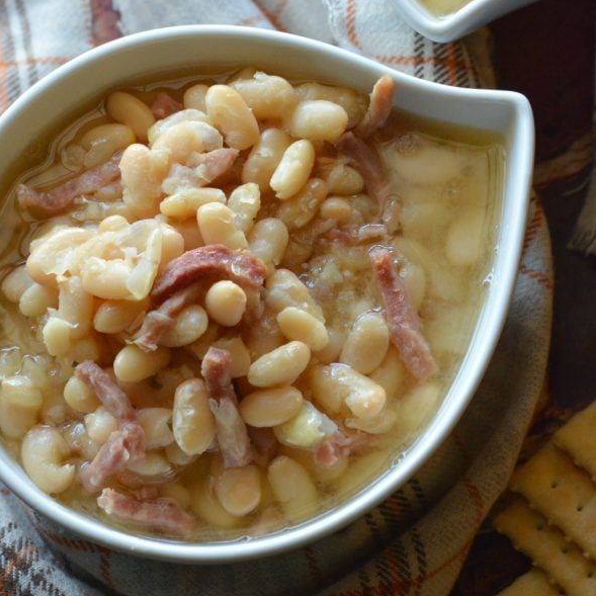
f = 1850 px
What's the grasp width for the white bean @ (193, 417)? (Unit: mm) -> About 8 millimeters
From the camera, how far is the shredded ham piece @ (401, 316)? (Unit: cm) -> About 40.0 centimeters
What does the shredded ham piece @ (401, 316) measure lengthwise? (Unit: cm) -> About 3.1 centimeters
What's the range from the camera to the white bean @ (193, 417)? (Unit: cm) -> About 38.3 centimeters
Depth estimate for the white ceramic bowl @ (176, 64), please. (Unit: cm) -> About 42.4 centimeters
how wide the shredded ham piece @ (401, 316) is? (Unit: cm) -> About 0.6 centimeters
